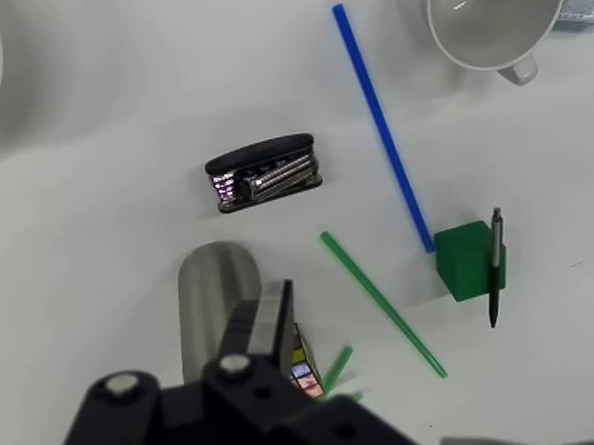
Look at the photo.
Locate the green cube with one point.

(465,259)

